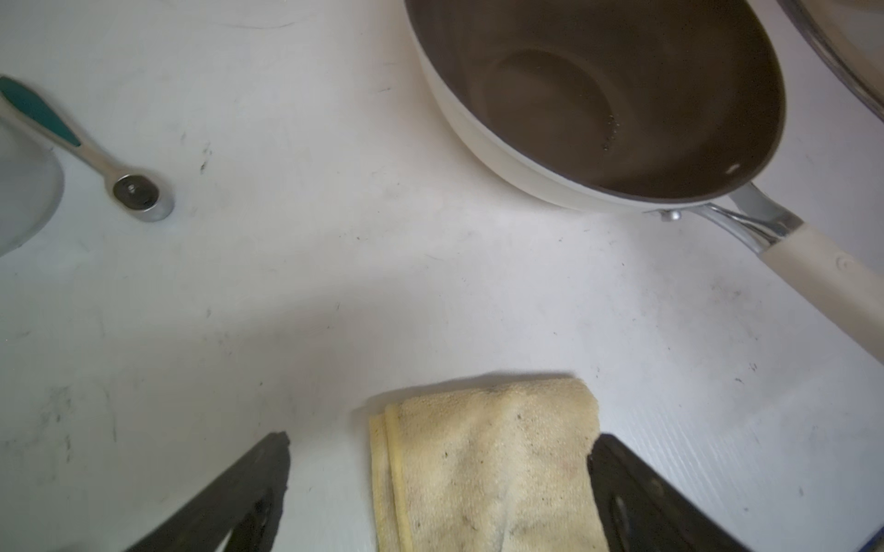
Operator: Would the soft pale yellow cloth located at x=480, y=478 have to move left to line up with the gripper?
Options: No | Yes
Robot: Yes
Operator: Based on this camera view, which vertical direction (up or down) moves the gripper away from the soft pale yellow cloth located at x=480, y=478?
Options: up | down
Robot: up
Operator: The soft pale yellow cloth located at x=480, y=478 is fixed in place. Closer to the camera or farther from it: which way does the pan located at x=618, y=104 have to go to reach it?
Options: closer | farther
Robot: closer
